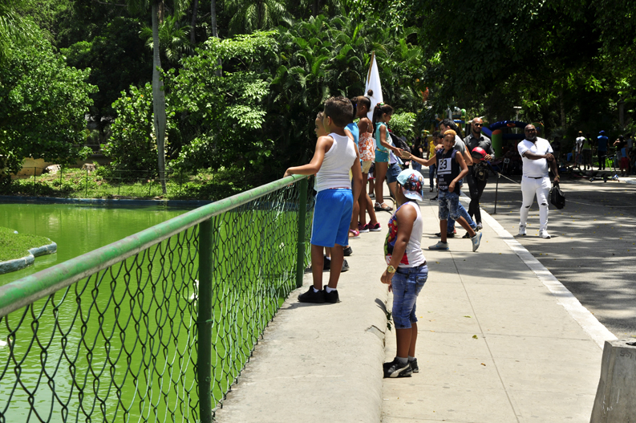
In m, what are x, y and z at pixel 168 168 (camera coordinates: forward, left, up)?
(32.86, 7.30, 2.11)

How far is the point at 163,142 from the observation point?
104ft

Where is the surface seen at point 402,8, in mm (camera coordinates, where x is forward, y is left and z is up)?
(20857, -2601, 6266)

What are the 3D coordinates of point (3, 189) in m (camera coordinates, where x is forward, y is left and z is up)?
(31.33, 14.60, 1.01)

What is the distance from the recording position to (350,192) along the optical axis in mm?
6087

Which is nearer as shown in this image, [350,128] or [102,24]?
[350,128]

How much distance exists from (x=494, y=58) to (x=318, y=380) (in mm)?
16720

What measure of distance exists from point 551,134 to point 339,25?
21.0 m

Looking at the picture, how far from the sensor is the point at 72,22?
50861 mm

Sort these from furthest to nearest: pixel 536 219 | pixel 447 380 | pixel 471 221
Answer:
pixel 536 219 > pixel 471 221 > pixel 447 380

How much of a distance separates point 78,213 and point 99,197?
463 cm

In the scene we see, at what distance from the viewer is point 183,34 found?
39.0 metres

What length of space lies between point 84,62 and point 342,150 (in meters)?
44.8

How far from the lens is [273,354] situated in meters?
4.68

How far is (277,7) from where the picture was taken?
3959 centimetres

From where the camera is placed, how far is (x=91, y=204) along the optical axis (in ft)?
93.9

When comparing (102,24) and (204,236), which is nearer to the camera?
(204,236)

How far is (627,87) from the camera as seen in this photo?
1302 inches

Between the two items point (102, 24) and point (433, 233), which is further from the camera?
point (102, 24)

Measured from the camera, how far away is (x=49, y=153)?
3138 cm

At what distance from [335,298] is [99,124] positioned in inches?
1906

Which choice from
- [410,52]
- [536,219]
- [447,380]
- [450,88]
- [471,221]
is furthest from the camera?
[410,52]

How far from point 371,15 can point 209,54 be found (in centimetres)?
871
